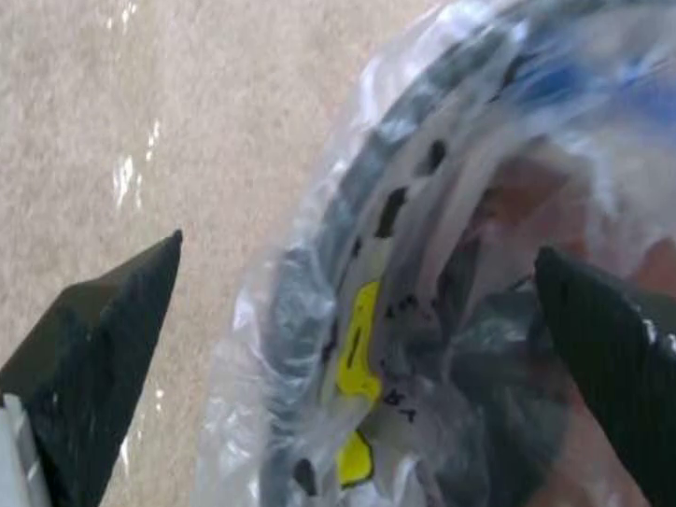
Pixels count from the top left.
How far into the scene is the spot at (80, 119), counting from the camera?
39.0cm
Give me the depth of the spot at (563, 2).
13.2cm
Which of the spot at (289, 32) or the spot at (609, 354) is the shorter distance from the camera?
the spot at (609, 354)
